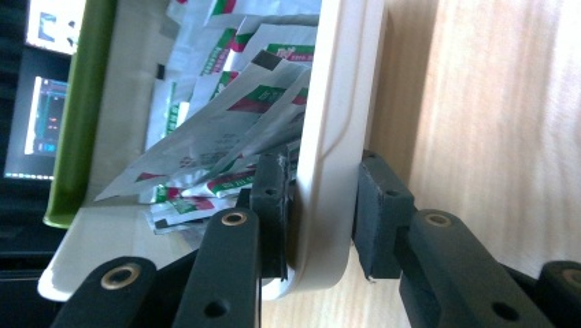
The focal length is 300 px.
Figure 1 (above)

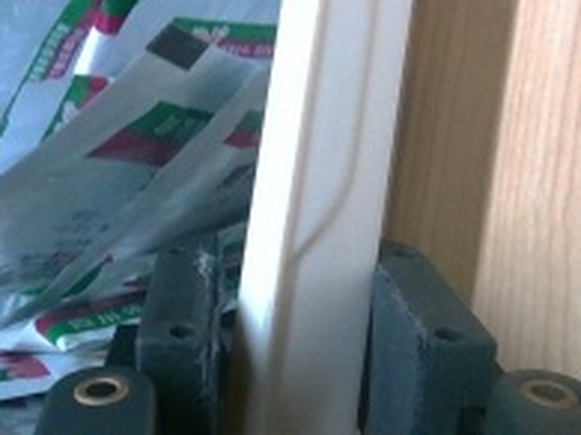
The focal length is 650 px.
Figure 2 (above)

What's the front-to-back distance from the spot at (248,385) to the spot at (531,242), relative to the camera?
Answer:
That's about 3.9 centimeters.
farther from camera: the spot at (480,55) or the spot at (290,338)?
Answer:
Looks like the spot at (480,55).
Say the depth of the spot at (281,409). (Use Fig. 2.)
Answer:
Approximately 7.8 centimeters.
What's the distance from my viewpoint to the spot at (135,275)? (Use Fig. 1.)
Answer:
It's roughly 5.8 centimeters from the lens.
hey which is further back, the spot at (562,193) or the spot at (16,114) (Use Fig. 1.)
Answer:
The spot at (16,114) is the farther one.
